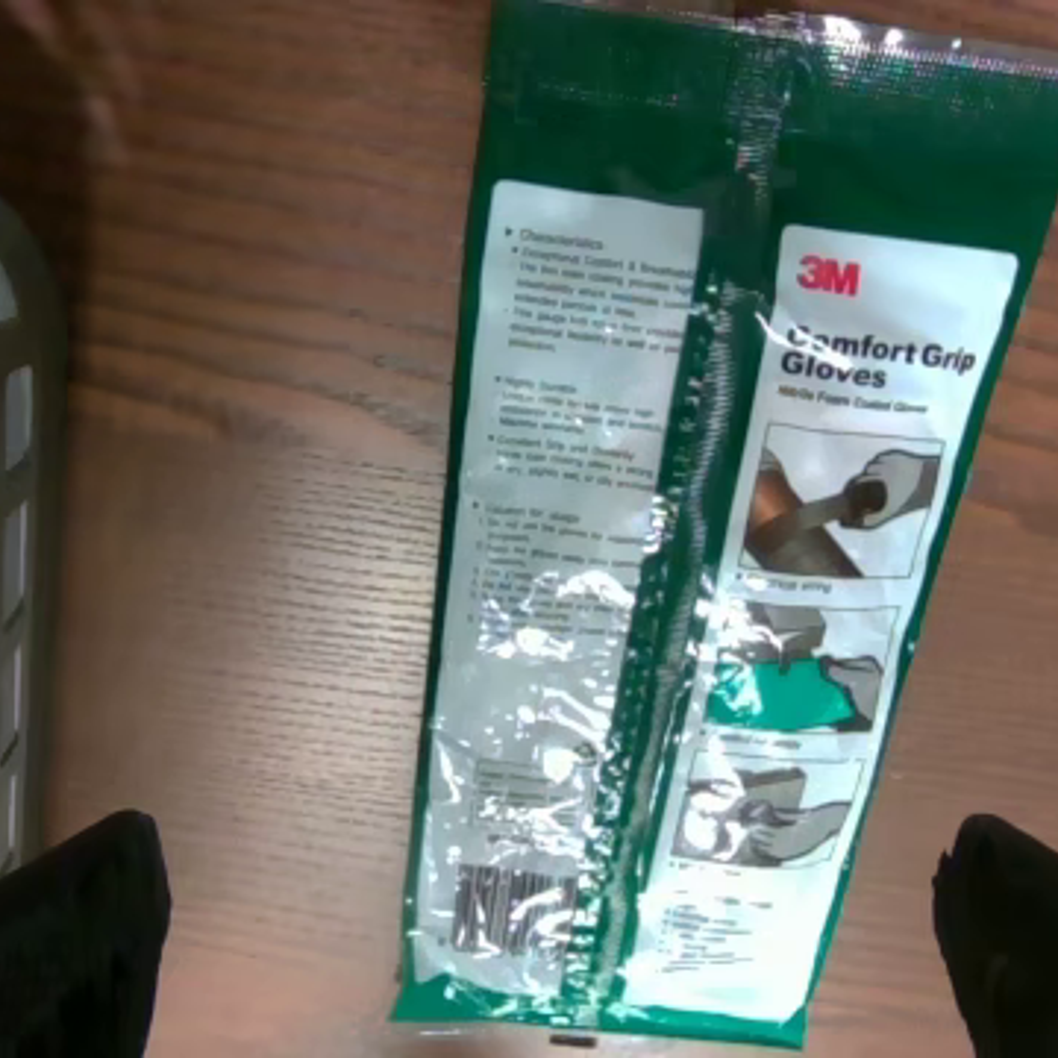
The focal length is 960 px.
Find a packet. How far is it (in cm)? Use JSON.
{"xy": [768, 180], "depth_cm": 22.5}
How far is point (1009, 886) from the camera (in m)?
0.08
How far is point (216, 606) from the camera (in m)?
0.27
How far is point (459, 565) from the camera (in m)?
0.26
